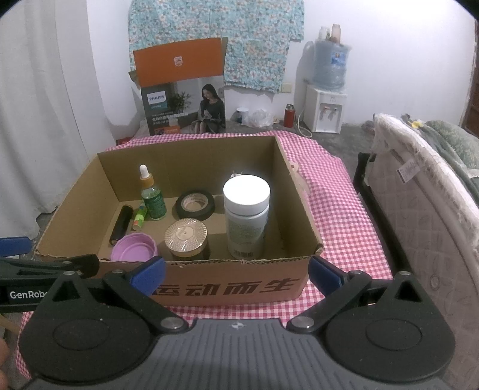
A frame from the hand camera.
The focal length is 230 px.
I'm curious, is the dropper bottle near (152, 195) wider than 16 mm? (yes/no)
Yes
Someone wants to drag the cardboard box near (80, 226) to the black tape roll near (197, 203). Do they drag it right or left in the picture?
Right
Across the image, toward the dropper bottle near (152, 195), which way does the cardboard box near (80, 226) need to go? Left or right?
Right
